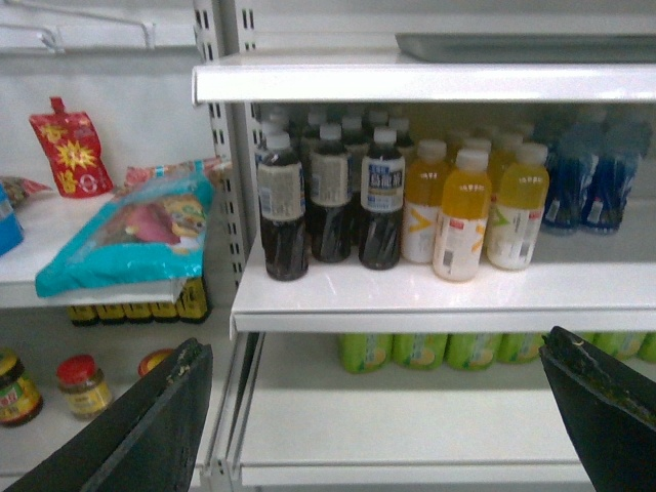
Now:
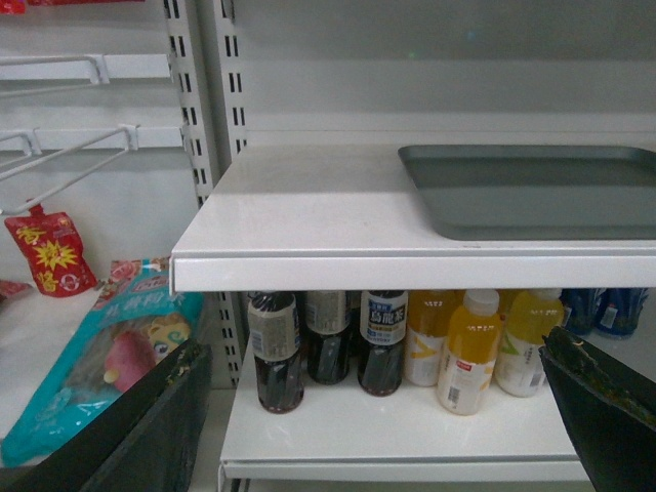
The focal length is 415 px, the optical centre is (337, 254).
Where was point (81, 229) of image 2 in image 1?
[99, 133]
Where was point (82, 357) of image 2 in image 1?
[103, 225]
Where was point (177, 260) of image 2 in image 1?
[199, 72]
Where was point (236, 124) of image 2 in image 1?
[245, 27]
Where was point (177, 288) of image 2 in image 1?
[199, 97]
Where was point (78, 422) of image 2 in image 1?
[106, 260]
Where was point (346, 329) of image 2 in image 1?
[348, 206]
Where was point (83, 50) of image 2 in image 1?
out of view
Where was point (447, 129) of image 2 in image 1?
[441, 32]
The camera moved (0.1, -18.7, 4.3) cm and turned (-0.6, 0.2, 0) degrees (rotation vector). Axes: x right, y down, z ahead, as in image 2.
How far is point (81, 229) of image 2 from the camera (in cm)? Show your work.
Same point in image 1: (99, 133)
Lens distortion: small
Corrected for the turn = (99, 133) rotated by (0.6, -0.2, 0) degrees = (96, 128)
Shift in y = 128 − 229 = -101 px
Pixels from centre = 128 − 254 = -126 px
Depth = (focal length × move down − pixels from centre × move ahead) / shift = (415 × (-18.7) − (-126) × 4.3) / (-101) = (-7760.5 − (-541.8)) / (-101) = -7218.7 / (-101) = 71.5 cm
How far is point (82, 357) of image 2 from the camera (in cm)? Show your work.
Same point in image 1: (103, 225)
Lens distortion: small
Corrected for the turn = (103, 225) rotated by (0.6, -0.2, 0) degrees = (101, 221)
Shift in y = 221 − 357 = -136 px
Pixels from centre = 221 − 254 = -33 px
Depth = (focal length × move down − pixels from centre × move ahead) / shift = (415 × (-18.7) − (-33) × 4.3) / (-136) = (-7760.5 − (-141.9)) / (-136) = -7618.6 / (-136) = 56.0 cm
